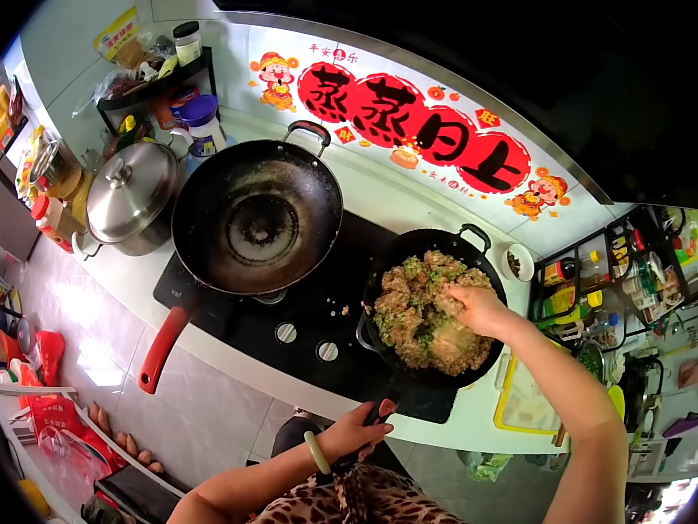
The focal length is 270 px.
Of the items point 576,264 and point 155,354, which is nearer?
point 155,354

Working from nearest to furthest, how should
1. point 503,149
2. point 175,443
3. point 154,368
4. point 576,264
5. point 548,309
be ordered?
point 154,368, point 503,149, point 576,264, point 548,309, point 175,443

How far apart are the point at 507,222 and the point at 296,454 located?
742 millimetres

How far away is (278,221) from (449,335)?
1.303 ft

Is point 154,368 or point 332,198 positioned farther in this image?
point 332,198

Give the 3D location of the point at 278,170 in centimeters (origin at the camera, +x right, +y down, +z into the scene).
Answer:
(-15.6, -20.2, 55.3)

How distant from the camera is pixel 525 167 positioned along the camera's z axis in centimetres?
47.8

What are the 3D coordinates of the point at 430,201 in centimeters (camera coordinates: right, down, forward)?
(22.7, -16.9, 71.0)

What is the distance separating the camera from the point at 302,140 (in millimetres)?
656

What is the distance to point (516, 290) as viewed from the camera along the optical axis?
721mm

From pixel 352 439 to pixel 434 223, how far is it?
562 mm

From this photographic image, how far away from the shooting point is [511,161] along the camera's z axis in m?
0.486

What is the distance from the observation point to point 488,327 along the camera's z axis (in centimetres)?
33.7

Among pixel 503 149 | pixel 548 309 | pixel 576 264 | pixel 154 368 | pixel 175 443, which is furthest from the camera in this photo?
pixel 175 443

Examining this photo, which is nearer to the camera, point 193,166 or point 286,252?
point 286,252

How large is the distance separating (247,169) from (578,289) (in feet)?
2.824

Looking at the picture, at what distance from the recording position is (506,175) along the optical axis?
529 mm

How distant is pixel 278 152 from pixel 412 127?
298 millimetres

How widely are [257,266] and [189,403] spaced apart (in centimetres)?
103.4

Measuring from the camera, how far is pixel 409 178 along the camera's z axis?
671mm

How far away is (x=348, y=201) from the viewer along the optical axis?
67.1 centimetres

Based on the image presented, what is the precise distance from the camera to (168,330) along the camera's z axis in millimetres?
314

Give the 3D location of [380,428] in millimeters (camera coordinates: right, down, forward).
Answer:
(45, 252, 347)
